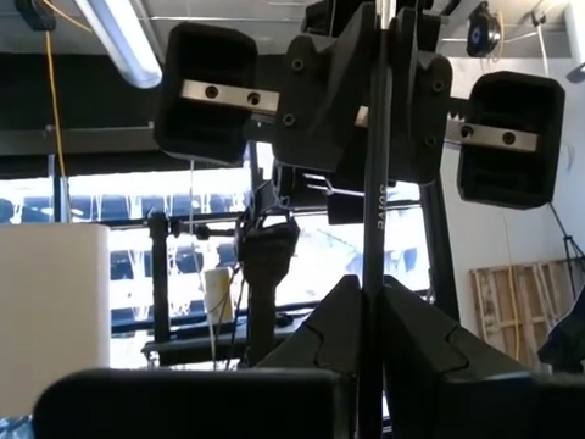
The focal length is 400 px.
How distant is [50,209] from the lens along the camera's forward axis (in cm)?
333.3

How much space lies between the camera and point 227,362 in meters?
1.127

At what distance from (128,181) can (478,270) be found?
3.113 m

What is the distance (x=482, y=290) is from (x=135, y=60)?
3169 millimetres

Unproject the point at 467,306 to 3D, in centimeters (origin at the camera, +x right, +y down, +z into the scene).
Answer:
(156.3, 77.9, 338.1)

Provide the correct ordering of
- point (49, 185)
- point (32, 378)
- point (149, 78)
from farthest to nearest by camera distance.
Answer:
1. point (49, 185)
2. point (149, 78)
3. point (32, 378)

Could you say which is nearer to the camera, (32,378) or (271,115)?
(271,115)

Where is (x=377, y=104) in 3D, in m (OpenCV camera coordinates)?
(0.026, -0.035, 0.117)

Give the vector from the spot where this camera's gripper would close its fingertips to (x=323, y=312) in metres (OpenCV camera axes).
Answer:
(-0.014, -0.001, -0.028)

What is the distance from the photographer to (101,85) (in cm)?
339.5

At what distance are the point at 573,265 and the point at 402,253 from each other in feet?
5.245

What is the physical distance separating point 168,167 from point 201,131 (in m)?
3.401

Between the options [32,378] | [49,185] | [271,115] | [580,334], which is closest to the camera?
[271,115]

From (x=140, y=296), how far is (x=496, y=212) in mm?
3142

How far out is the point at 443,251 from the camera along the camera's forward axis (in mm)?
741

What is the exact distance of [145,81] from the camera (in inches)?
93.63

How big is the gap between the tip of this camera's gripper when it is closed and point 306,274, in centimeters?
335.5

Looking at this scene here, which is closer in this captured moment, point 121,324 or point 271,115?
point 271,115

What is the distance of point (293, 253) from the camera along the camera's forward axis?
58.1 centimetres

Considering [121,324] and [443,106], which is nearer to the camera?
[443,106]

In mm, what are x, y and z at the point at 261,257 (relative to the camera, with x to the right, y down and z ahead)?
(-43, 55, 574)

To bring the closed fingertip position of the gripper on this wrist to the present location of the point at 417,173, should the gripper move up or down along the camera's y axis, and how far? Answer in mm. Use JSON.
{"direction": "up", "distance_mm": 40}

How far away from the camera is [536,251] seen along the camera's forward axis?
134.29 inches

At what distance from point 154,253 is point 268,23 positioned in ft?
8.570

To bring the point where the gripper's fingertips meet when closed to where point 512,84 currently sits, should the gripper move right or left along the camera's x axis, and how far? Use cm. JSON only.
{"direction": "right", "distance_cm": 8.6}

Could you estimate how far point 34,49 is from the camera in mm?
3272

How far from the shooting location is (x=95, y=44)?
3247 millimetres
